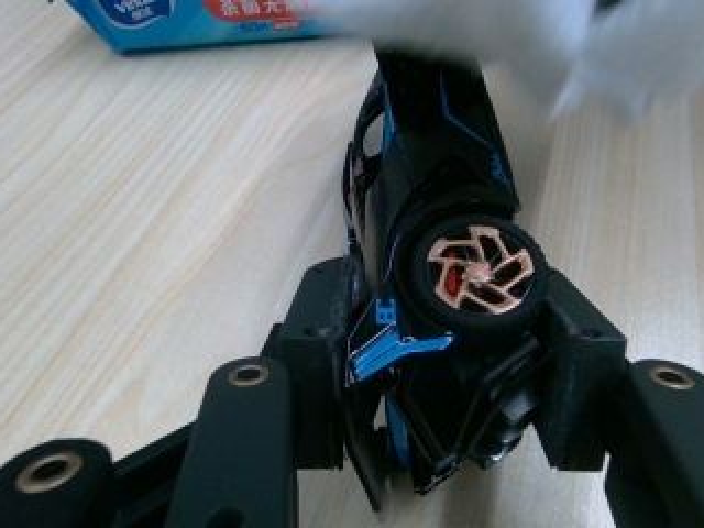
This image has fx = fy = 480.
### Could you check which is nearer to the camera, the point at [269, 78] or the wipe at [581, 42]? Tell me briefly.
The wipe at [581, 42] is nearer the lens.

### Could you check which is nearer to the camera, the point at [194, 210] or the black toy car at [432, 232]? Tell me briefly.
The black toy car at [432, 232] is nearer the lens.

### Could you check which is nearer to the camera, the point at [702, 36] or the point at [575, 196]? Tell me briefly.
The point at [702, 36] is nearer the lens.

### Give the 3D distance separating the black toy car at [432, 232] and the wipe at [581, 42]. Tell me briefly.
About 3.6 cm apart.

### For this image, determine the depth of the point at [262, 280]. Tell me briefly.
The point at [262, 280] sits about 16.1 cm away.

### What's the range from the camera to the point at [49, 348]? Tell me briefly.
15.8 cm from the camera.

